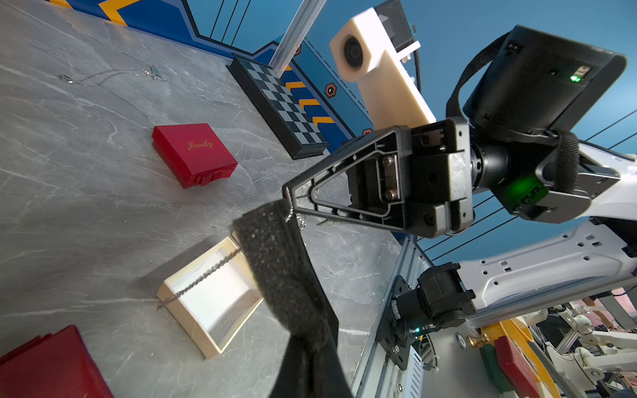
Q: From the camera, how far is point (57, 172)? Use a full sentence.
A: The camera sees point (57, 172) at a depth of 235 mm.
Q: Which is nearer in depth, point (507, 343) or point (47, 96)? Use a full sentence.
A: From the camera's viewpoint, the closer of point (507, 343) and point (47, 96) is point (47, 96).
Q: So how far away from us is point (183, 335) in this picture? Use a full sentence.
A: Along the camera's viewing axis, point (183, 335) is 227 mm out.
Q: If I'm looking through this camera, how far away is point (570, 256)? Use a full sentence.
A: From the lens, point (570, 256) is about 318 mm away.
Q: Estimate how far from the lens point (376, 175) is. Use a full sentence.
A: The camera sees point (376, 175) at a depth of 150 mm.
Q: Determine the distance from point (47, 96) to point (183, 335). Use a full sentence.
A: A straight line from point (47, 96) to point (183, 335) would be 315 mm long.
